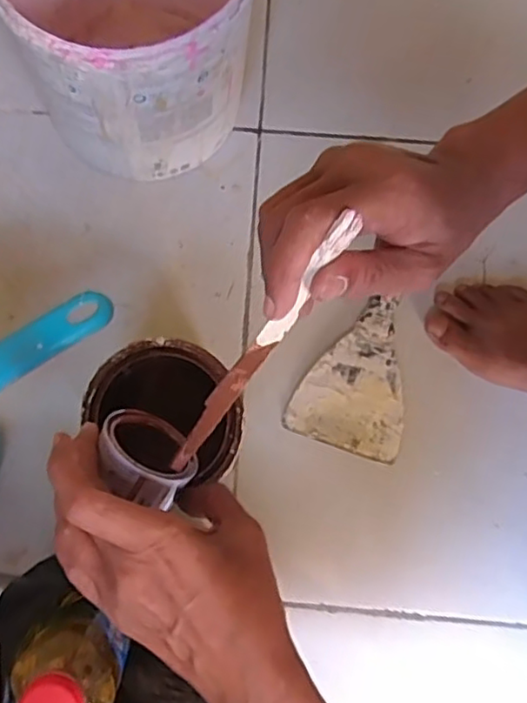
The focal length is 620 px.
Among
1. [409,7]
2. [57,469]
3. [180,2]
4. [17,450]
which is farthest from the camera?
[409,7]

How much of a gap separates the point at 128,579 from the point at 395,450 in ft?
0.976

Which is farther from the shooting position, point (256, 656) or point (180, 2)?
point (180, 2)

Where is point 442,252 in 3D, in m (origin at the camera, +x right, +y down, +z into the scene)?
(0.076, -0.043, 0.276)

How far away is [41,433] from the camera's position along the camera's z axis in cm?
51.1

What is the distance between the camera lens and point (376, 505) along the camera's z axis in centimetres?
53.2

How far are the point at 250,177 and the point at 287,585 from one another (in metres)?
0.349

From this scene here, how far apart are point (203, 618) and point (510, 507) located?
33.9 centimetres

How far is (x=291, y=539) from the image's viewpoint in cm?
52.3

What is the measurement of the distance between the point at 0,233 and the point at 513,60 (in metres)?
0.548

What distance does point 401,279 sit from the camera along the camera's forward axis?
10.54 inches

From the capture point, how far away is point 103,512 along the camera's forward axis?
0.276 meters

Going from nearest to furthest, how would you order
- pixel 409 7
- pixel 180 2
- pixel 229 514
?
pixel 229 514
pixel 180 2
pixel 409 7

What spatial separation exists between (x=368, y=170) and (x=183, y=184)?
12.72 inches

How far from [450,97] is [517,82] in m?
0.066

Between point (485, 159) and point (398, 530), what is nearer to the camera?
point (485, 159)

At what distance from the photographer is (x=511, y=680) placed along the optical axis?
0.524 m

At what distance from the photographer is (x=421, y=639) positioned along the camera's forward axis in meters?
0.520

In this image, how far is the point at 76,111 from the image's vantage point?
437 millimetres

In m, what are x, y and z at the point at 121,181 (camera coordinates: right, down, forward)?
(-0.128, -0.152, 0.539)

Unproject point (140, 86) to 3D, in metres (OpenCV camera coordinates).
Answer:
(-0.082, -0.175, 0.397)

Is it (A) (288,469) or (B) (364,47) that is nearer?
(A) (288,469)

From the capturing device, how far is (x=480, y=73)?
0.676 meters
